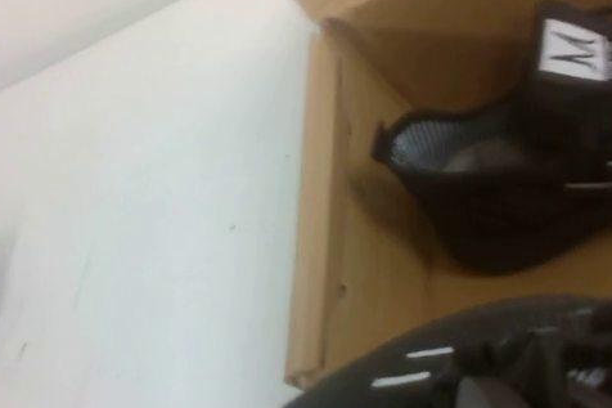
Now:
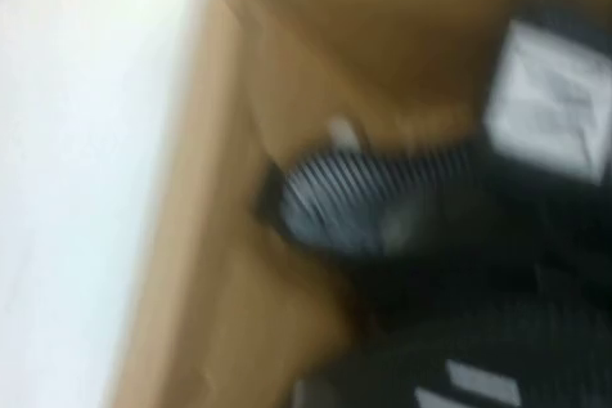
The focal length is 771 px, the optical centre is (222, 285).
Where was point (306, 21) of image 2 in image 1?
[342, 27]
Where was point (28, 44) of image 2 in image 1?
[59, 105]
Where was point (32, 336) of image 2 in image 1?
[101, 318]
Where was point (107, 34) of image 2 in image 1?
[135, 86]
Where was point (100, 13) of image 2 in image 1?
[127, 72]
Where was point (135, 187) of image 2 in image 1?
[180, 191]
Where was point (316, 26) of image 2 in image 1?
[348, 30]
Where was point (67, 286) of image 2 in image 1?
[129, 275]
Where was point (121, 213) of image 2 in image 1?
[170, 212]
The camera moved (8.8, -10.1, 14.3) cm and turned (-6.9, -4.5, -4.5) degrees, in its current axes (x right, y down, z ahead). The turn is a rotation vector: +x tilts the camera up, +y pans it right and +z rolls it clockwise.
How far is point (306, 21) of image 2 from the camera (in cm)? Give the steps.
In image 1: (342, 27)
Lens distortion: small
Corrected for the turn = (342, 27) rotated by (6.9, 4.5, 4.5) degrees = (438, -73)
Parallax in x = 438 - 306 = 132 px
Pixels from centre = 438 - 222 = 216 px
Depth = (focal length · move right - pixels from centre · move ahead) / parallax = (771 · 8.8 - 216 · 14.3) / 132 = (6784.8 - 3088.8) / 132 = 3696 / 132 = 28.0 cm
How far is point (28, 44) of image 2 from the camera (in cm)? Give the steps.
In image 1: (59, 105)
Lens distortion: small
Corrected for the turn = (59, 105) rotated by (6.9, 4.5, 4.5) degrees = (135, -3)
Parallax in x = 135 - 28 = 107 px
Pixels from centre = 135 - 222 = -87 px
Depth = (focal length · move right - pixels from centre · move ahead) / parallax = (771 · 8.8 - (-87) · 14.3) / 107 = (6784.8 - (-1244.1)) / 107 = 8028.9 / 107 = 75.0 cm
